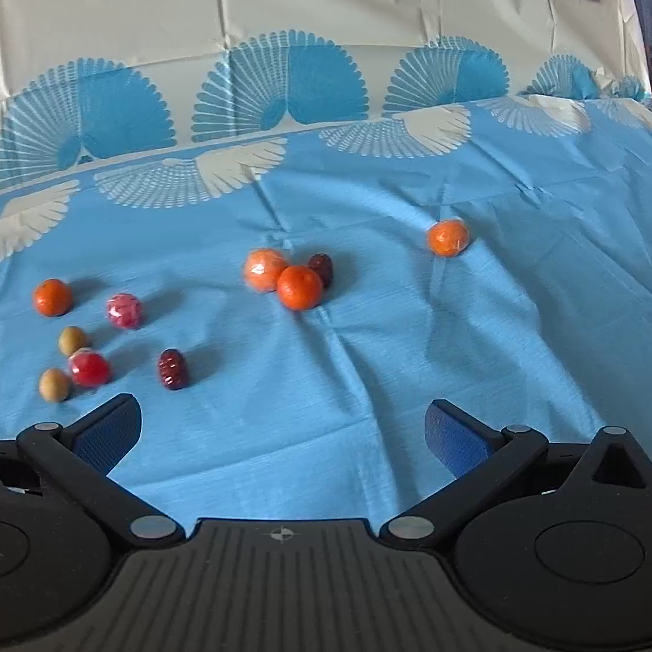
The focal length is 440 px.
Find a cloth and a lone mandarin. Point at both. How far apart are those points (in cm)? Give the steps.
Cloth: at (463, 374), depth ≈ 29.5 cm
Lone mandarin: at (448, 238), depth ≈ 38.2 cm
Difference in the image plane ≈ 11.2 cm
Depth difference = 38.2 − 29.5 = 8.7 cm
Total distance = √(difference in the image plane² + depth difference²) = √(11.2² + 8.7²) = 14.2 cm
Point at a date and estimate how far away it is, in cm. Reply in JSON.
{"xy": [172, 369], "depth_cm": 31.0}
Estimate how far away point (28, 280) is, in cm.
42.6
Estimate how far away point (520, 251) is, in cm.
39.0
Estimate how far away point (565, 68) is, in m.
0.66
